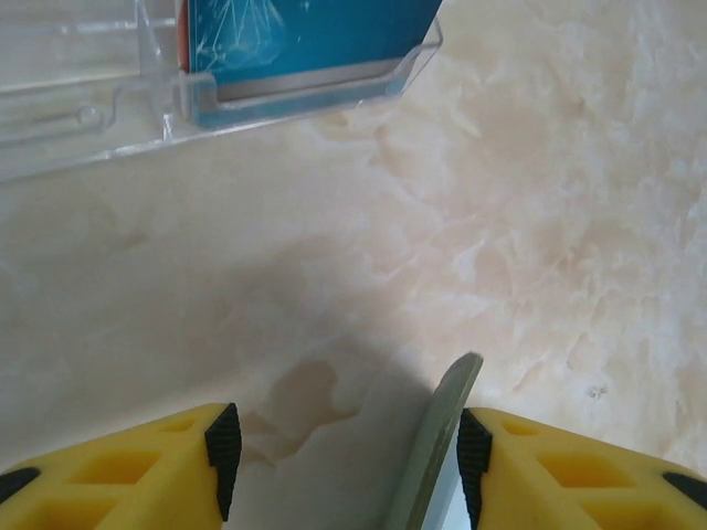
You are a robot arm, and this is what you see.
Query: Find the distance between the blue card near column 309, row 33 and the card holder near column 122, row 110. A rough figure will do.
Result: 6 centimeters.
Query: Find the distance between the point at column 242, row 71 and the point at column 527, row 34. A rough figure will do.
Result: 17 centimeters.
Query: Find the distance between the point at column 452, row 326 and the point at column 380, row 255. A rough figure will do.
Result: 4 centimeters.
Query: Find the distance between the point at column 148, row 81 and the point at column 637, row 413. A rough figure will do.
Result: 28 centimeters.
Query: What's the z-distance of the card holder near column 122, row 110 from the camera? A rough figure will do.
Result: 14 centimeters.
